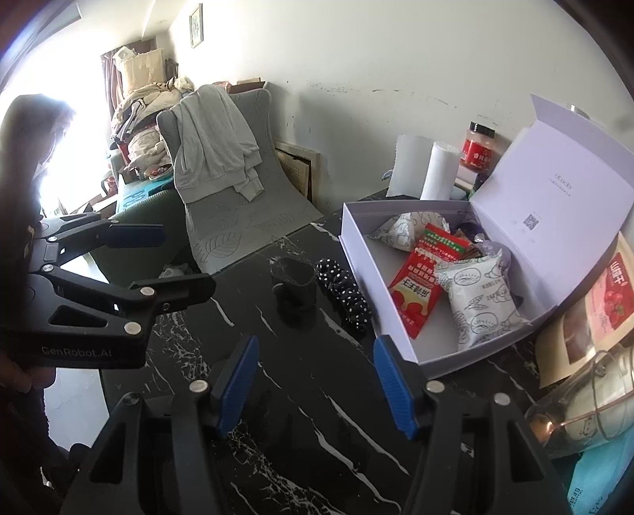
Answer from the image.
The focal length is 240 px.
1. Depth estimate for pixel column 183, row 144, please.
about 64.2 cm
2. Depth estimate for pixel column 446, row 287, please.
about 22.9 cm
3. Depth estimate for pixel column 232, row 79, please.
about 102.0 cm
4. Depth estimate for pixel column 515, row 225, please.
about 25.5 cm
